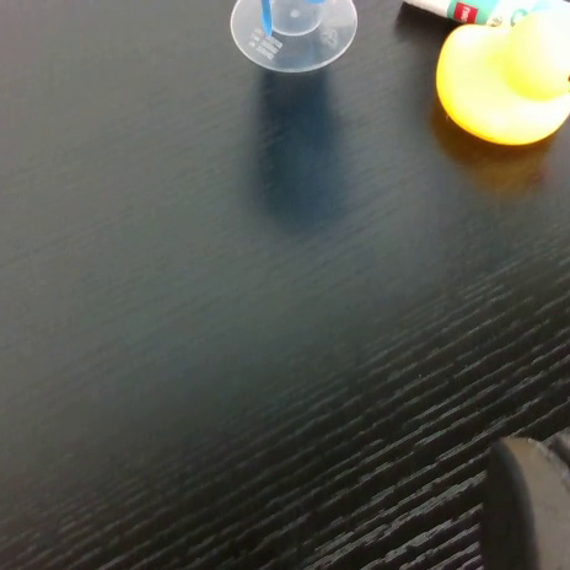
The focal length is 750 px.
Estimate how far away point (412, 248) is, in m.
0.26
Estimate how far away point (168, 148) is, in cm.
28.3
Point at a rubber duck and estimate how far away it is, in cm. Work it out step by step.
Location: (509, 80)
Opposite edges: (506, 26), (527, 143)
Size in pixels = √((527 - 506)² + (143 - 26)²) = 119 px
Real size ≈ 4.3 cm
Depth = focal length × real size / size in pixels = 750 × 4.3 / 119 = 27.1 cm
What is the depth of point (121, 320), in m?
0.25
